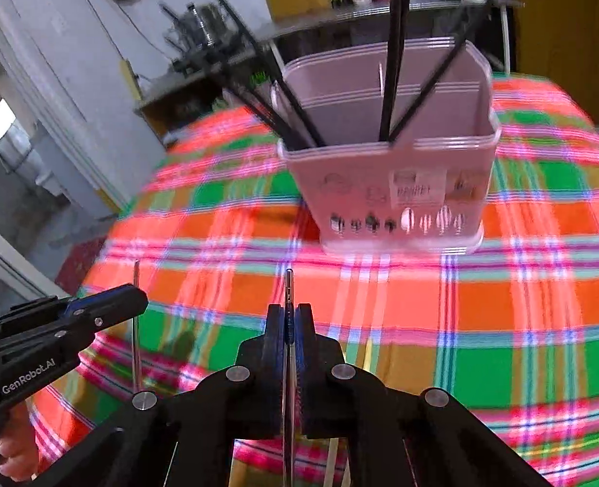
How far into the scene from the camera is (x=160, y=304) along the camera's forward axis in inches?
11.52

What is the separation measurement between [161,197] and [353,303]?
342mm

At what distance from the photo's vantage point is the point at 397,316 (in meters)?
0.21

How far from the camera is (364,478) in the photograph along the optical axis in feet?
0.15

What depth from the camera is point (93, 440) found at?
0.05m

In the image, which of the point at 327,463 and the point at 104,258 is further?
the point at 104,258

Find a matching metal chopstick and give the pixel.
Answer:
(289, 292)

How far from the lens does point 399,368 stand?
0.19 meters

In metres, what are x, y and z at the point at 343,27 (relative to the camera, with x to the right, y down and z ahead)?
(0.230, -1.057, 1.180)

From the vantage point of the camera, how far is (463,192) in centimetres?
17.9

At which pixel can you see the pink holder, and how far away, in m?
[390,184], 0.189 m

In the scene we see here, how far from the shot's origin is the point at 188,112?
1.38 m

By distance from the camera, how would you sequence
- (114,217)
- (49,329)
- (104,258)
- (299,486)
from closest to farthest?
(49,329) < (299,486) < (104,258) < (114,217)

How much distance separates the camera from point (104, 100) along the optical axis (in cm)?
103.5

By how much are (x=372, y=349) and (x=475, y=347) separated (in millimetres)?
76

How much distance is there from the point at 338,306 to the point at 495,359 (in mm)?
129

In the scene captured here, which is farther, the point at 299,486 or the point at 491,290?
the point at 491,290

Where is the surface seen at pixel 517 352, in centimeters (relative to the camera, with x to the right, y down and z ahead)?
(15.3, 7.6, 15.8)

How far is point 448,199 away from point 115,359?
35.2 centimetres
